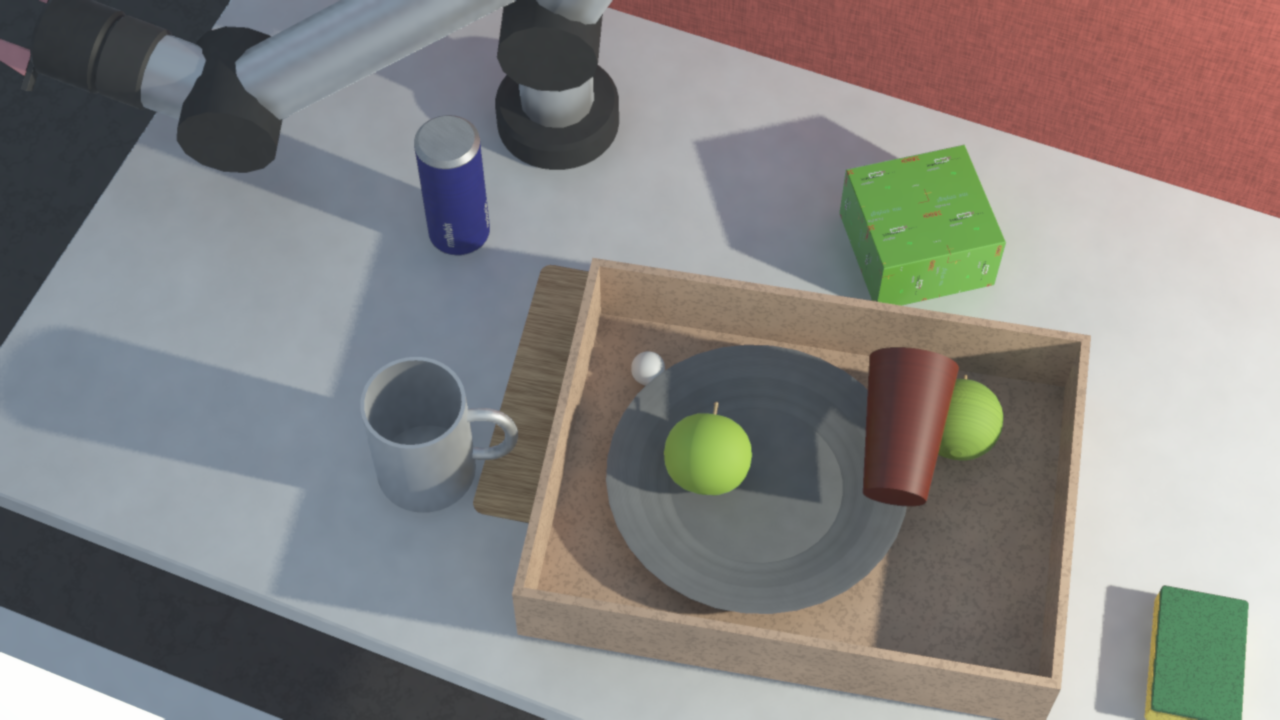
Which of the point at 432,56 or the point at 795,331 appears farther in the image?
the point at 432,56

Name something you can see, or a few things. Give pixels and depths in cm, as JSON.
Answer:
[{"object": "sponge", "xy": [1196, 656], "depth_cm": 149.5}, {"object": "can", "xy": [452, 184], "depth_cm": 161.6}]

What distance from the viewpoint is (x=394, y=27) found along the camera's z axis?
1.579 meters

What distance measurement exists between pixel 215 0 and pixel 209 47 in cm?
149.1

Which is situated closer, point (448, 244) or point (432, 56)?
point (448, 244)

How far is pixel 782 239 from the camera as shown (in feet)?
5.636

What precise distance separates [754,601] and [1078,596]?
0.832 ft

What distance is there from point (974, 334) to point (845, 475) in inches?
6.00

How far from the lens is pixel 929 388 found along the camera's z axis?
1.512 meters

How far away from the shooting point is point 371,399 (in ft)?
5.033

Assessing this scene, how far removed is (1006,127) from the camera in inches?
78.13

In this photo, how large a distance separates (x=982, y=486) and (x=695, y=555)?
0.238m

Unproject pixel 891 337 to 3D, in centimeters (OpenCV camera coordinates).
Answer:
(20.3, -1.8, 162.2)

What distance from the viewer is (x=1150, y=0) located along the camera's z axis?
5.800ft

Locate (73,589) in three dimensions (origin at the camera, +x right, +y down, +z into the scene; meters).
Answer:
(-0.729, 0.295, 2.583)

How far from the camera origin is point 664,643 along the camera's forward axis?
1.492 meters

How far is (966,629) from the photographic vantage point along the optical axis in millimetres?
1529

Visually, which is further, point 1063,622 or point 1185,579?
point 1185,579
